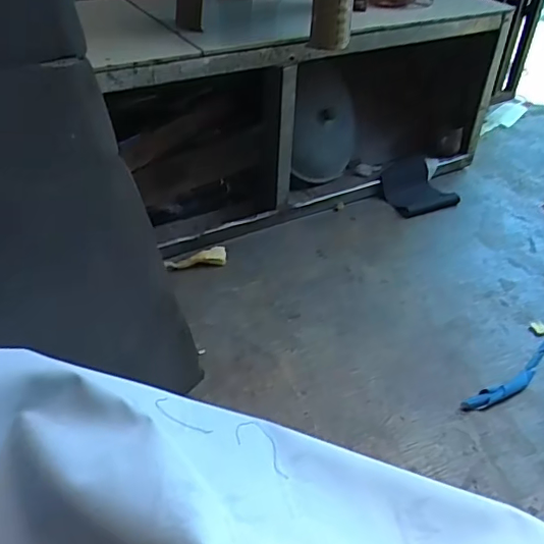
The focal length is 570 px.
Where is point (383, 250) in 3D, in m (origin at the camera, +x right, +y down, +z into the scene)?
(0.238, -0.047, 1.209)

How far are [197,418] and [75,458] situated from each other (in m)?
0.218

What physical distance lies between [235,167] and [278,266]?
233 mm

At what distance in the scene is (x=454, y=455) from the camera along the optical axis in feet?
2.666

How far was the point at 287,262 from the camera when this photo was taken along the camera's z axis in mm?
1153

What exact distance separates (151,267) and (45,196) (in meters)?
0.162

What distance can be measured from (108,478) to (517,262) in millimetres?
939

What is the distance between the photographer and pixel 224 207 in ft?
3.926

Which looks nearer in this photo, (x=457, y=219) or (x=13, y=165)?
(x=13, y=165)

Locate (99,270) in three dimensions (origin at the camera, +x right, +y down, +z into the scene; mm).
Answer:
(-208, -2, 684)

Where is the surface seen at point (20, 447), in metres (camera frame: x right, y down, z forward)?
(-0.233, 0.163, 0.526)

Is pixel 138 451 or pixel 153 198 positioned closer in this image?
pixel 138 451

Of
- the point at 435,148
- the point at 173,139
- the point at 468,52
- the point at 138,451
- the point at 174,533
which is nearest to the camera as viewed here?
the point at 174,533

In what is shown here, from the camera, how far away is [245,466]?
0.710 metres

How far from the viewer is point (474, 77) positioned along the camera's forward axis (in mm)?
1307

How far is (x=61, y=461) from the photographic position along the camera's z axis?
52.1 cm

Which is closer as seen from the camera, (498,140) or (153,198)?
(153,198)

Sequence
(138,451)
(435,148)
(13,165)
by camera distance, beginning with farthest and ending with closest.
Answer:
(435,148), (13,165), (138,451)

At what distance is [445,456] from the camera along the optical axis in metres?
0.810

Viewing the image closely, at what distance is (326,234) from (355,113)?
32.8 centimetres

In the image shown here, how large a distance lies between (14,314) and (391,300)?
647 millimetres

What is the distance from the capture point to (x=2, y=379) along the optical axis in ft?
1.716

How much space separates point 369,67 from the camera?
50.92 inches
